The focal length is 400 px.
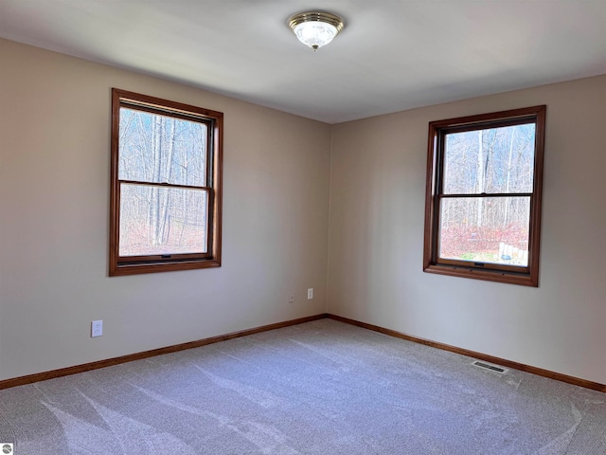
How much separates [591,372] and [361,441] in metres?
2.08

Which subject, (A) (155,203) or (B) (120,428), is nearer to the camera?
(B) (120,428)

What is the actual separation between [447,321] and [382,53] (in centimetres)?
258

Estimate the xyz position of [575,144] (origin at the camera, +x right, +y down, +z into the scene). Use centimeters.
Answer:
(217, -66, 321)

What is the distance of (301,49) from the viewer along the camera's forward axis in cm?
283

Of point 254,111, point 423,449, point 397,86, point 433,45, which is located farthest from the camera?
point 254,111

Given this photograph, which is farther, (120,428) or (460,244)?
(460,244)

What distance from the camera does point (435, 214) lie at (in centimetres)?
412

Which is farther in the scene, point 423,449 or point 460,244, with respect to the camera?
point 460,244

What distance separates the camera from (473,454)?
2203 millimetres

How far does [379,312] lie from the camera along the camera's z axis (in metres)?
4.54

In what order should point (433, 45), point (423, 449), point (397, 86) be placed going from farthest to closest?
point (397, 86) → point (433, 45) → point (423, 449)

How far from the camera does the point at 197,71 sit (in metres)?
3.32

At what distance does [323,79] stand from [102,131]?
185 cm

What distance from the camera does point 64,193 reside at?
120 inches

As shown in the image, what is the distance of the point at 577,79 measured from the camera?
319 cm

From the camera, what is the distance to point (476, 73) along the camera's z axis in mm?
3184

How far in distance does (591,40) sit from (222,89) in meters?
2.86

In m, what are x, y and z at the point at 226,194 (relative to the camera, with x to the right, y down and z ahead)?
(-0.76, -0.33, 4.04)

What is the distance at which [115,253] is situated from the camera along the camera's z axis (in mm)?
3283

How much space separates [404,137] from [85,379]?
144 inches

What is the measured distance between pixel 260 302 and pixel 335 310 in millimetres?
1089

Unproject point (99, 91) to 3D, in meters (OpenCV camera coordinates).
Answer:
(-1.61, -1.08, 3.19)
